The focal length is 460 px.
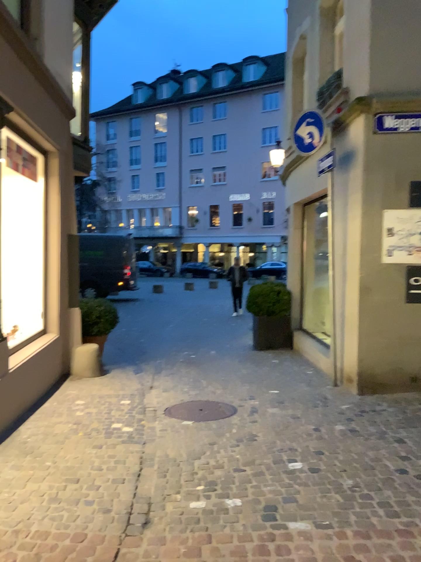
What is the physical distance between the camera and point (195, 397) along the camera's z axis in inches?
196

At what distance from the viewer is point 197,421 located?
13.9 ft

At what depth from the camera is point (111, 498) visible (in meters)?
2.78

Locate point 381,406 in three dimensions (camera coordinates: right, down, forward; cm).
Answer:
(166, 127, 448)

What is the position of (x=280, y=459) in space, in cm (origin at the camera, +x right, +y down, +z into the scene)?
(51, 131, 329)

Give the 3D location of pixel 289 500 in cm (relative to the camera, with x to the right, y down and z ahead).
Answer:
(47, 131, 270)

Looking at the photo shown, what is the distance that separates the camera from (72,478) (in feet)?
9.93

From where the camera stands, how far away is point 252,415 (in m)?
4.35

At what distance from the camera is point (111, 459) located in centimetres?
339

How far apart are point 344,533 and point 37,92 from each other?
454cm

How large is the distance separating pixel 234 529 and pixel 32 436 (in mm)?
2081

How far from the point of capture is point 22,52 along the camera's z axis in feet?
13.0

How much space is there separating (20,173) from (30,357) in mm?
1836

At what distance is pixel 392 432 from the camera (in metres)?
3.77

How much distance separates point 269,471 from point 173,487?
65 centimetres

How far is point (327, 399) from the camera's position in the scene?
4.73m
